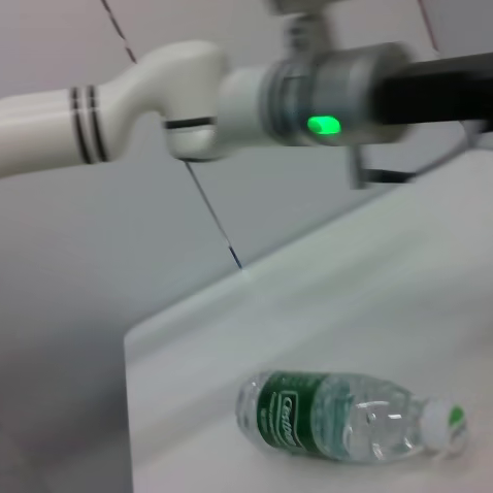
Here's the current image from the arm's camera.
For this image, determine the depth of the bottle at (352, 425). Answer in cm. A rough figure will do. 43 centimeters.
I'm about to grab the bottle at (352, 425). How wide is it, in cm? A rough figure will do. 6 centimeters.
